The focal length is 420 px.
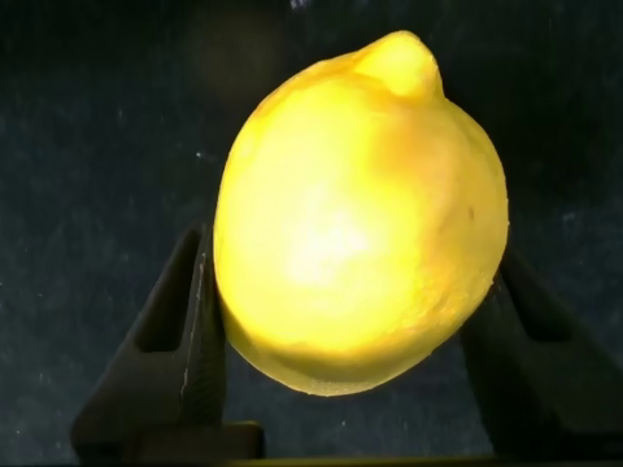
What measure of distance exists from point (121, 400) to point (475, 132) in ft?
0.27

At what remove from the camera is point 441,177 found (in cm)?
7.2

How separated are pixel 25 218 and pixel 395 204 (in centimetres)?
12.7

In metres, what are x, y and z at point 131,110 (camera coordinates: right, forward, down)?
(-0.053, 0.121, -0.036)

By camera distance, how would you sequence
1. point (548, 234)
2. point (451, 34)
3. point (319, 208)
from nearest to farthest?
1. point (319, 208)
2. point (451, 34)
3. point (548, 234)

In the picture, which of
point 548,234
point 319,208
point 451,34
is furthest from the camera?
point 548,234

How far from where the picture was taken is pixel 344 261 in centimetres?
7.1

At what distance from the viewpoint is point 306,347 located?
8.1 centimetres

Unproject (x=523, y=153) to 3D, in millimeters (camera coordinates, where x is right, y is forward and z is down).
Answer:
(62, 125, -24)

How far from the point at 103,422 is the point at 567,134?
13.5 centimetres

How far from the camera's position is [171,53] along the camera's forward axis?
0.11 m

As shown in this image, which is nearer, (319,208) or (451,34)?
(319,208)

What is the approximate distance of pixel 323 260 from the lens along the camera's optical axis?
0.07 meters

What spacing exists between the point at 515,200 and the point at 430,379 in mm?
73

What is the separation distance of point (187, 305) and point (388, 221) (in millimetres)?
50

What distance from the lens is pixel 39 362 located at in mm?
160

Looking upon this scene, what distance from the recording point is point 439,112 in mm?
77

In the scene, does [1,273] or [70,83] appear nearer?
[70,83]

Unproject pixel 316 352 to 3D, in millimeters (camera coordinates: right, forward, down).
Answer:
(1, 81, 23)

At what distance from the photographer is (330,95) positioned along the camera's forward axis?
2.95 inches

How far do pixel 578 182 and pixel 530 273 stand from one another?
1.98 inches

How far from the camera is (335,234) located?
2.79 inches
